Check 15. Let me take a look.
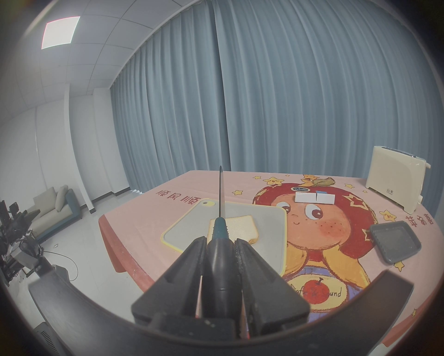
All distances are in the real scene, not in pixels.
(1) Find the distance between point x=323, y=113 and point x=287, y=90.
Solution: 0.331 m
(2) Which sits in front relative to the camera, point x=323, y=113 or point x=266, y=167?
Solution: point x=323, y=113
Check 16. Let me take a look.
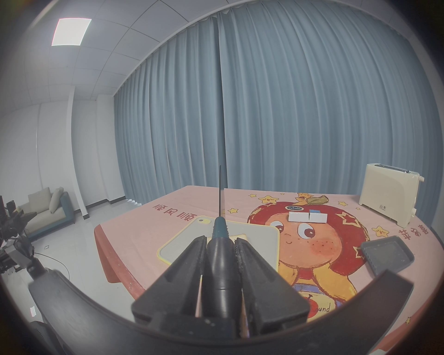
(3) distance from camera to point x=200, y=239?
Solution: 0.081 m
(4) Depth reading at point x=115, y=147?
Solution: 2.376 m
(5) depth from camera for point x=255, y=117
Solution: 0.963 m
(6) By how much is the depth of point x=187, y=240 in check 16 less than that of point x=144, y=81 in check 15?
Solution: 1.053 m
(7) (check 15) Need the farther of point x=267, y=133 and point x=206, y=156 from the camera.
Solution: point x=206, y=156
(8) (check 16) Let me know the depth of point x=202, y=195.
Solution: 0.590 m
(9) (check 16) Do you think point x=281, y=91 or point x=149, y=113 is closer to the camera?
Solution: point x=281, y=91
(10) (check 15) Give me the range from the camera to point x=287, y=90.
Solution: 0.733 m
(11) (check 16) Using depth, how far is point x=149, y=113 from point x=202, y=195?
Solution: 1.724 m
